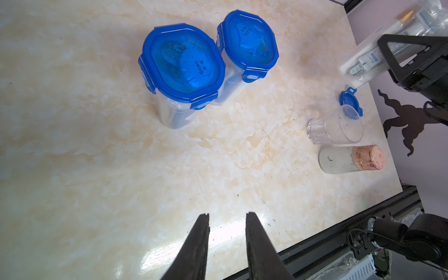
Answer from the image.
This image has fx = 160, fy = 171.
Question: Distance from the jaw tips to the toothpaste tube at x=370, y=58 along the approach axis in centimetres? Leave out the unit.
Answer: 26.8

Question: Operator question: how far should I jog the arm left/right and up/down to center on the tan-capped bottle at x=404, y=14 in centimetres? Leave out the unit. Positive means left and up.
Answer: [-30.6, 13.8]

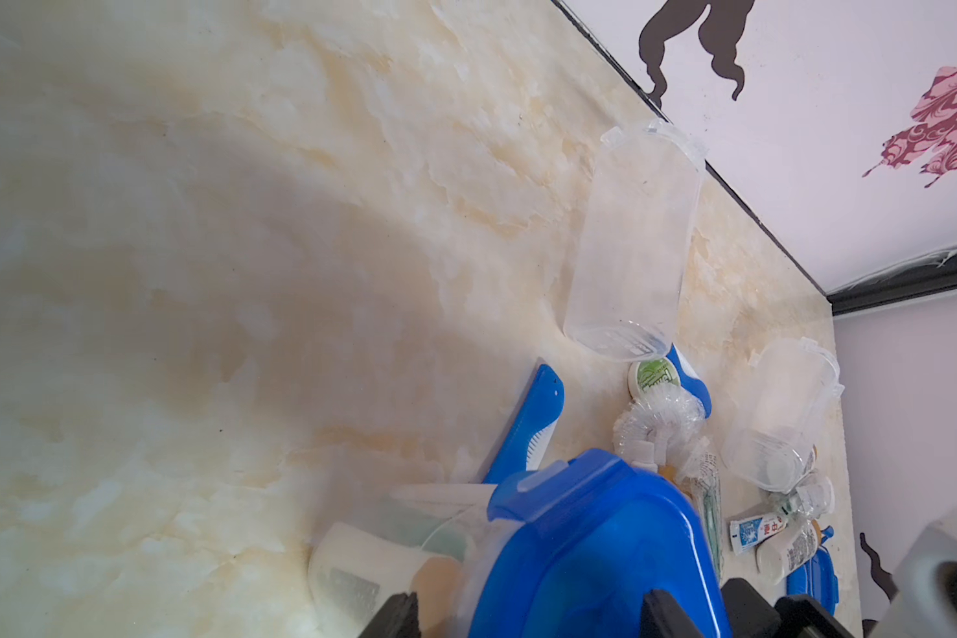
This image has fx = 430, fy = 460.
Question: Distance from the jaw tips to the toothpaste tube at x=760, y=530 along the approach axis in centimetres? Leave out the unit.
Answer: 26.0

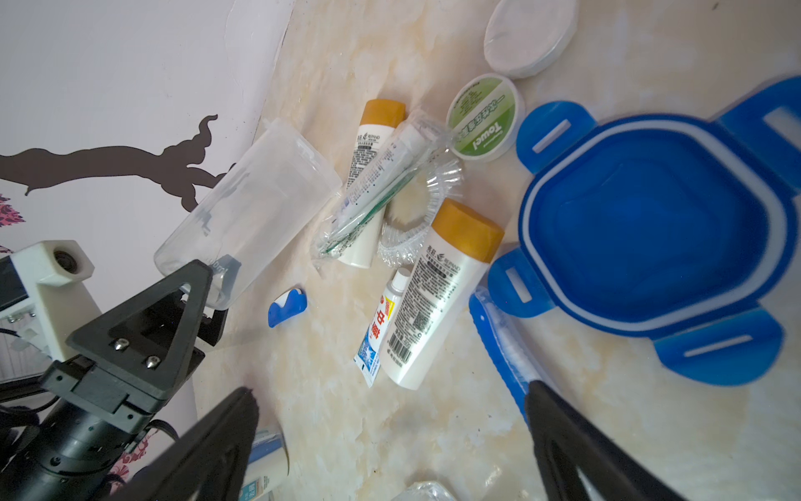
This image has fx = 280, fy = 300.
Question: Distance from the jaw tips to the blue lid at x=650, y=225 along the approach axis in centimetres? Leave out the unit.
Answer: 4.9

